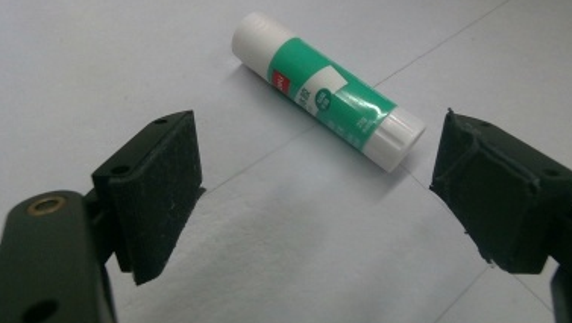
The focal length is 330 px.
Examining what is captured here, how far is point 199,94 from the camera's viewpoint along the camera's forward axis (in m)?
0.165

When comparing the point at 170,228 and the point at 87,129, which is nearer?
the point at 170,228

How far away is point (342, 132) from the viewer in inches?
5.52

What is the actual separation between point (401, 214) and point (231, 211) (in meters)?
0.071

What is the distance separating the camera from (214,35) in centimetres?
18.4

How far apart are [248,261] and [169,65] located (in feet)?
0.361

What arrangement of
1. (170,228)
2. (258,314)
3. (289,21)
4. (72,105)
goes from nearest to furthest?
(170,228) < (258,314) < (72,105) < (289,21)

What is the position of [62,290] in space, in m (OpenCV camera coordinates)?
(-0.034, 0.019, 0.050)

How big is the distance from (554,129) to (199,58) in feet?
0.599

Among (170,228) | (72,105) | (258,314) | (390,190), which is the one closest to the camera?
(170,228)

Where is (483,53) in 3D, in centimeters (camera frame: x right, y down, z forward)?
(11.0, -6.0, 17.9)

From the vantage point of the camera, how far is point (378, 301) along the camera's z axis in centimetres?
12.0

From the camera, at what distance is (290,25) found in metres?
0.188

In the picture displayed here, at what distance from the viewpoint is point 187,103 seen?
0.162 meters

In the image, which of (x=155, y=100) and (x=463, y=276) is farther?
(x=155, y=100)

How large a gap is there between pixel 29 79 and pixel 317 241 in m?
0.163

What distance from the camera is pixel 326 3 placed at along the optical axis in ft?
0.648

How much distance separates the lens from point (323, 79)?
13.8 centimetres

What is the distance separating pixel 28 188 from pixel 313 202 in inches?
4.72

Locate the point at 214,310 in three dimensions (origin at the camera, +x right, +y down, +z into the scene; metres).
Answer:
(-0.026, 0.054, 0.119)

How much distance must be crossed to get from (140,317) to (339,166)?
0.097 meters

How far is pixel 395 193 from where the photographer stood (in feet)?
0.460
